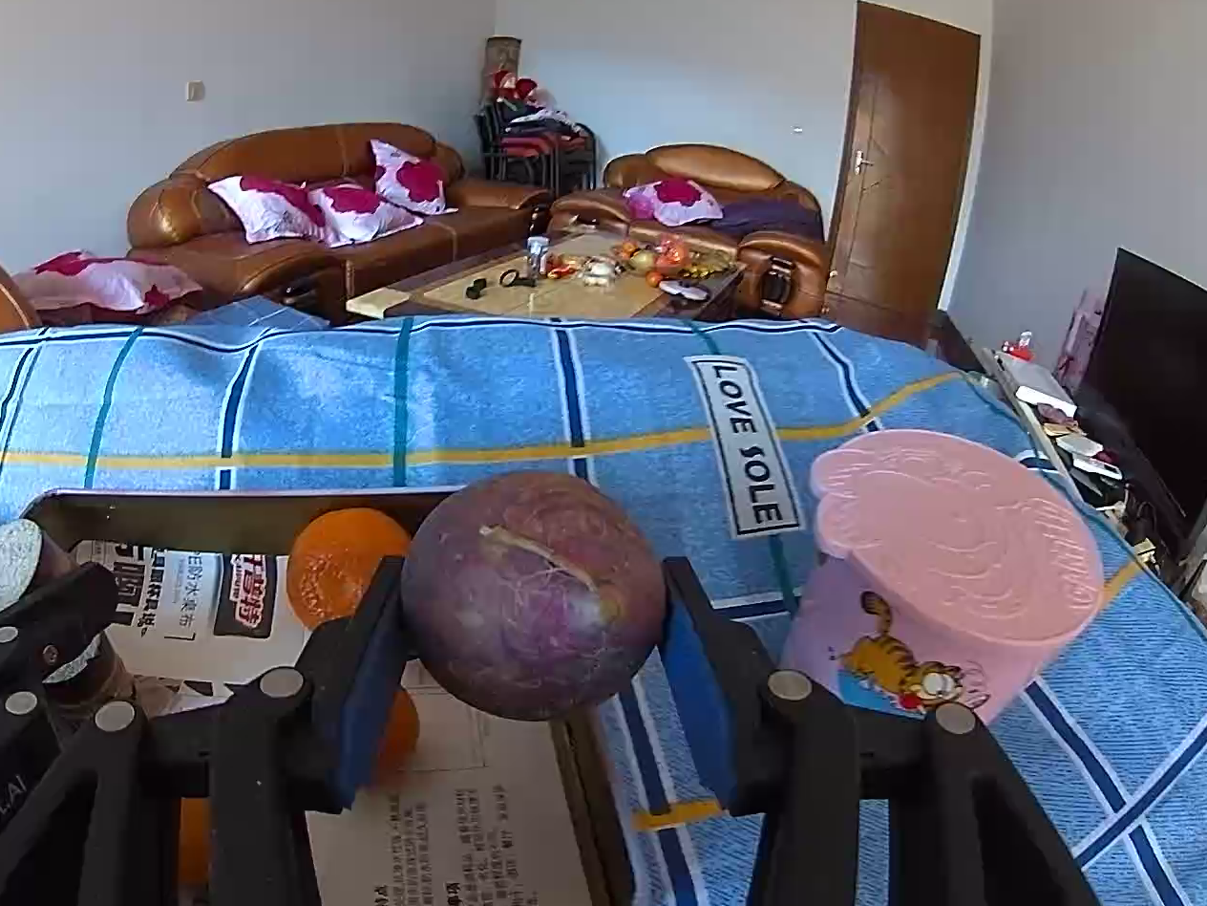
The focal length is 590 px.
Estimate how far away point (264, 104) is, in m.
2.389
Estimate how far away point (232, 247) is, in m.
1.823
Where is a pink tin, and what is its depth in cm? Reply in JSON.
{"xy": [955, 576], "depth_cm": 11.7}
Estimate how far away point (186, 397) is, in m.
0.245
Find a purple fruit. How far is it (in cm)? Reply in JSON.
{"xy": [531, 585], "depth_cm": 8.6}
